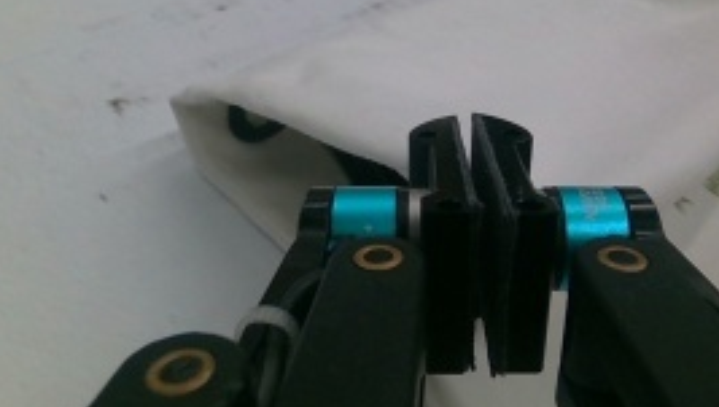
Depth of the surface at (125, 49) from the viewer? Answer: Maybe 0.237 m.
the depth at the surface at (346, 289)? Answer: About 0.069 m from the camera.
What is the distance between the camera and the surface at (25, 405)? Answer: About 0.146 m from the camera.
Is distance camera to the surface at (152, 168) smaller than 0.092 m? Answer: No.
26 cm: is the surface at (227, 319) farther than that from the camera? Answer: No.
